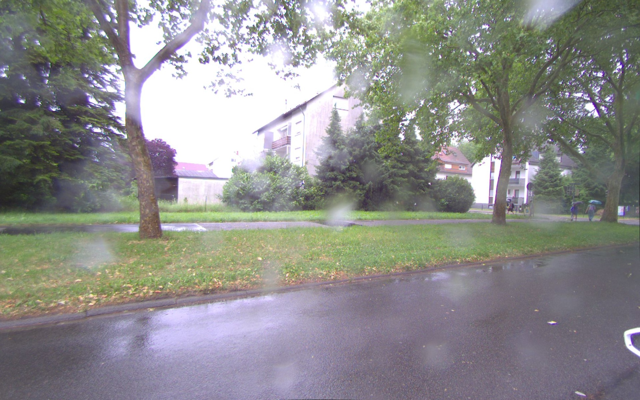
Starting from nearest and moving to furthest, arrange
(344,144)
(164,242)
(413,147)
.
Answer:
1. (164,242)
2. (344,144)
3. (413,147)

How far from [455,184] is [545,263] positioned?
2811 cm

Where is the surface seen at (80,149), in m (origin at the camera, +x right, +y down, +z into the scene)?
(-13.90, -2.94, 18.85)

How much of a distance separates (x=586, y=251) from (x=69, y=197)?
81.7ft

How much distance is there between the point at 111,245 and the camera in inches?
268

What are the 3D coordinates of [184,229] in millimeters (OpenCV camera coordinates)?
(-3859, 724, 9184)

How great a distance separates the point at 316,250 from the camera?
24.7 ft

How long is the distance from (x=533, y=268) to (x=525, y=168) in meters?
49.3

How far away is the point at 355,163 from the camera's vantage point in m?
30.8

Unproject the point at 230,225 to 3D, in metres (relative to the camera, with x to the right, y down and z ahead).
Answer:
(-3.28, 0.80, 11.71)

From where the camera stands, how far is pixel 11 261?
217 inches

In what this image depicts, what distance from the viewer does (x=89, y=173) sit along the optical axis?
60.7 ft

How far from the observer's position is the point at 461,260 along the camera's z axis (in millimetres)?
8001

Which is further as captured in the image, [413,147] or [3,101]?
[413,147]

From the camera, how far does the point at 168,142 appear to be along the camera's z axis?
52273 mm

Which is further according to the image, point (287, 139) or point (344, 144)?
point (287, 139)

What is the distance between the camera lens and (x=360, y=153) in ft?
104

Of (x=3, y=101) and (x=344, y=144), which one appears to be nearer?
(x=3, y=101)

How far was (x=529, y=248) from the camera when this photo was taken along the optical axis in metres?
9.84

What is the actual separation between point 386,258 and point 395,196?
25706 millimetres

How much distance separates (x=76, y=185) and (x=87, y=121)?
3.73 metres

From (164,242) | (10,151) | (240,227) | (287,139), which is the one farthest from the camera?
(287,139)

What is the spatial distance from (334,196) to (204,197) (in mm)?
11092
